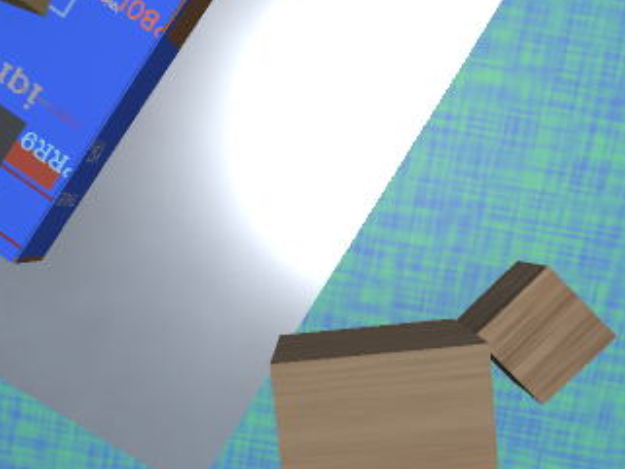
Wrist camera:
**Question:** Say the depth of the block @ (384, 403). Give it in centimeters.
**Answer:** 25.3 centimeters

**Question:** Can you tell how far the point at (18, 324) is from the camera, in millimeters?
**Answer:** 324 millimeters

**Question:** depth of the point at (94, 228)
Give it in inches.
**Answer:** 12.7 inches

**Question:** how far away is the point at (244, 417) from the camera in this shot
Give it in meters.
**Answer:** 0.324 meters

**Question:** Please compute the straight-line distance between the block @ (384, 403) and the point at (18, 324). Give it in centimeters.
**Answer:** 19.4 centimeters

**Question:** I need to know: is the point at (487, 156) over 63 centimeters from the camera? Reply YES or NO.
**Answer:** NO

